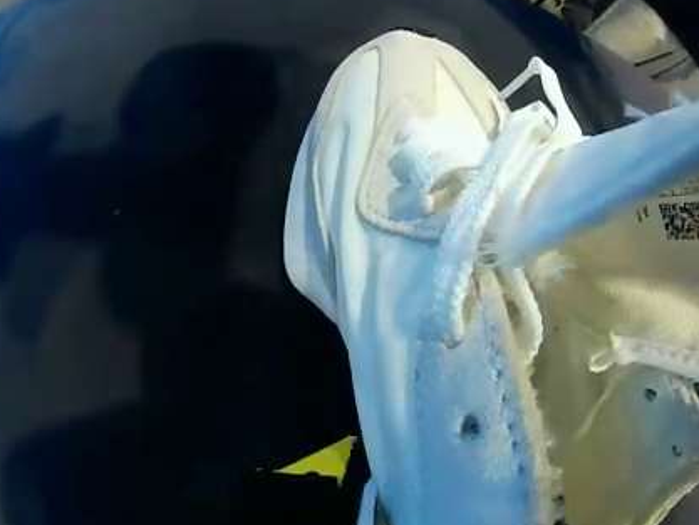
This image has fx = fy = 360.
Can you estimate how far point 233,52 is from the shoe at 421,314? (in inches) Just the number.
7.7
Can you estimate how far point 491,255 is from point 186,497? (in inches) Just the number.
5.7
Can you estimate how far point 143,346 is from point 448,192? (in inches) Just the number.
5.1
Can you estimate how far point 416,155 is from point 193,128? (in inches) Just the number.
5.1
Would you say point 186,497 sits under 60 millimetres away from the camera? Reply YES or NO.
NO.
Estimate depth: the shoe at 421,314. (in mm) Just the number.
64
